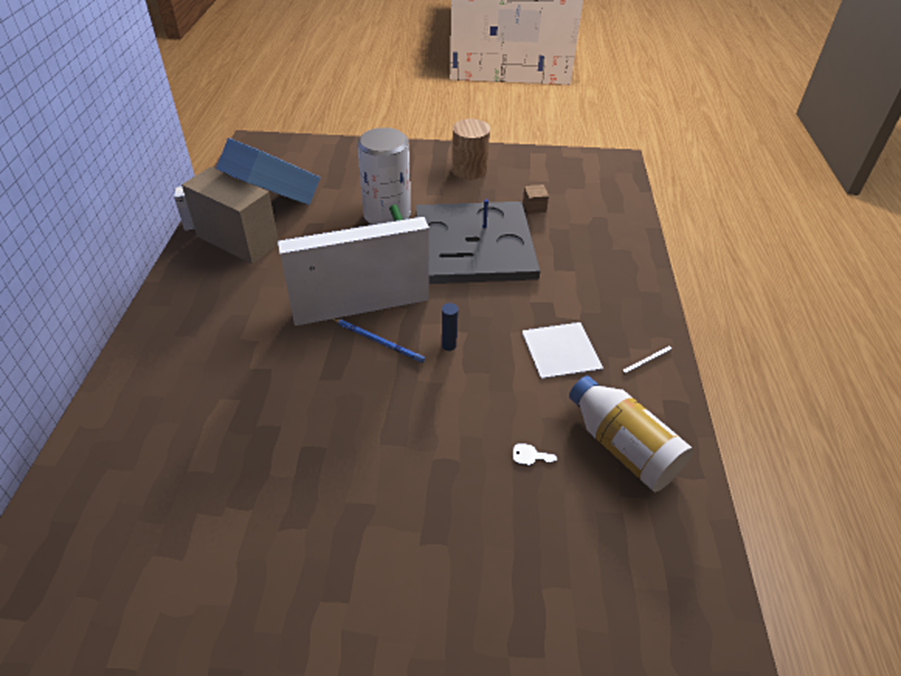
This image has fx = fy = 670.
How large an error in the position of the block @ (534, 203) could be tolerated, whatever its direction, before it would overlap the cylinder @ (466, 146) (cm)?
8.5 centimetres.
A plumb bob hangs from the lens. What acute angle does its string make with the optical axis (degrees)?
43°.
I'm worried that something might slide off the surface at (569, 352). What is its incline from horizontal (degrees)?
0°.
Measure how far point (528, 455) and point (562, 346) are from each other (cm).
15.1 centimetres.
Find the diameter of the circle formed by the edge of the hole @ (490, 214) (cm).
3.8 centimetres.
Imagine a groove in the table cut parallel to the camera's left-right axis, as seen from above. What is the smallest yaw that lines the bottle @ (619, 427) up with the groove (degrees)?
52°.
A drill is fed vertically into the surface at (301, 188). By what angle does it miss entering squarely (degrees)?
90°.
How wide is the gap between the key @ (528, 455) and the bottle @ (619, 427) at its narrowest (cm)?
4.1 centimetres.
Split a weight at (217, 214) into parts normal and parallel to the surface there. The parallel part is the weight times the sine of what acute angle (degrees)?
90°.
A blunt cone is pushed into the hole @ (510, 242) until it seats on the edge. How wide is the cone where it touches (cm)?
3.6 centimetres.
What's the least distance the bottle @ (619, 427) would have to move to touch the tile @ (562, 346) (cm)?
3.6 centimetres.
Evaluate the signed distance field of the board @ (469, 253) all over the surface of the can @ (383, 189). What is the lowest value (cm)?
0.8 centimetres.
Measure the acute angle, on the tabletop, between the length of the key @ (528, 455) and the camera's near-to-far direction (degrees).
81°.
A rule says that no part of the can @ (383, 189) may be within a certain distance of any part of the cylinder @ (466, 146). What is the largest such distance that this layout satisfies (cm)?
10.8 centimetres.
